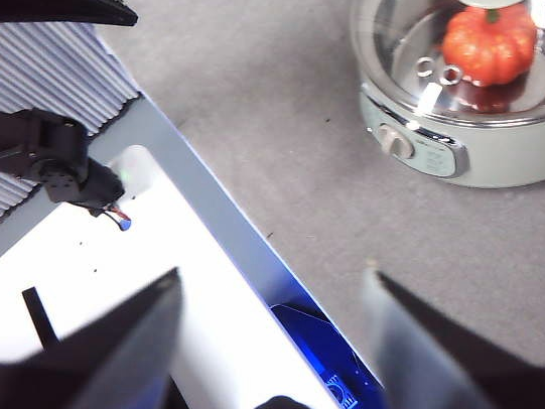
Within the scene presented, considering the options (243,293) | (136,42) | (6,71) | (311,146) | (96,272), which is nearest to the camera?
(243,293)

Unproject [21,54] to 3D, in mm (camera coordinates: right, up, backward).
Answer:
(-735, 439, -1327)

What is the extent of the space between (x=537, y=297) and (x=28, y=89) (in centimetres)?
148.0

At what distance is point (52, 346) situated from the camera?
0.086 meters

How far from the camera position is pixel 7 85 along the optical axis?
136.2 centimetres

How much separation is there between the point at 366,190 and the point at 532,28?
0.214 m

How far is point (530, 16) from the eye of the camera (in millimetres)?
400

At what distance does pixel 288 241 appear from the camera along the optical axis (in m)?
0.508

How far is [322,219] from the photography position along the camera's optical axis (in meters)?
0.504

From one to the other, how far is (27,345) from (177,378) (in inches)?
8.68

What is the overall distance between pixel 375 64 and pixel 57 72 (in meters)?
1.321

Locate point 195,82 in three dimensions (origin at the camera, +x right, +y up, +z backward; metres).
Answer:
(-0.109, 0.175, -0.643)

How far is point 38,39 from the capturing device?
1328 millimetres

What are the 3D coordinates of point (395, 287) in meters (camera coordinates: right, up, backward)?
(0.030, -0.021, -0.113)

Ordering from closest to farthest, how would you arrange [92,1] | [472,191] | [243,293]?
[92,1] → [472,191] → [243,293]

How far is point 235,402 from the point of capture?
18.12 inches

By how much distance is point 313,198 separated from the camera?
517mm

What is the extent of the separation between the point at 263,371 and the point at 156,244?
205 mm

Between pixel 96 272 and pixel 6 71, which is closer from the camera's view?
pixel 96 272

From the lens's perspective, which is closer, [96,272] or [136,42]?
[96,272]

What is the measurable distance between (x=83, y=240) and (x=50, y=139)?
0.612 ft

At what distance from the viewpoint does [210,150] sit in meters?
0.590

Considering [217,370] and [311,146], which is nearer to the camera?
[217,370]
